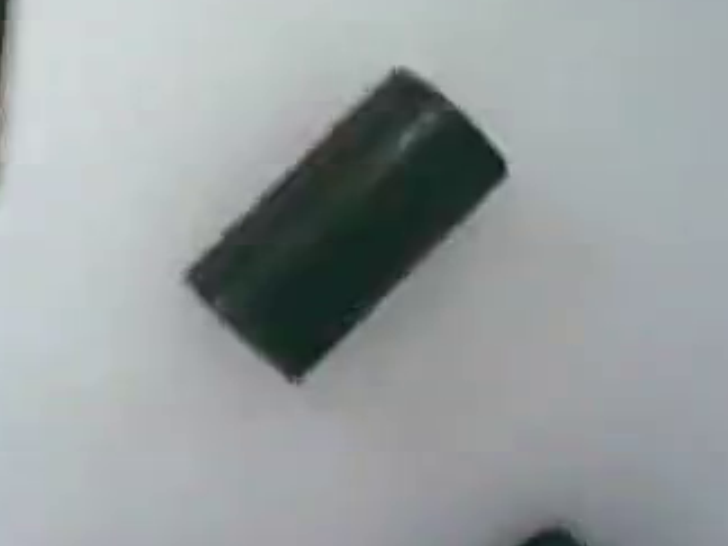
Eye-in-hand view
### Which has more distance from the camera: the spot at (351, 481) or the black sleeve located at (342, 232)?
the spot at (351, 481)

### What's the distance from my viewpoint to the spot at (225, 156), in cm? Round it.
28 centimetres

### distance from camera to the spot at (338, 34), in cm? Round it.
28 centimetres

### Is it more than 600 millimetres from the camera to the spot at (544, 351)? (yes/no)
no

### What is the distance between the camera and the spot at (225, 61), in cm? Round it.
28 centimetres

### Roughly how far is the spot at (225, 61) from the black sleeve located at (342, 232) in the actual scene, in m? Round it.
0.06 metres

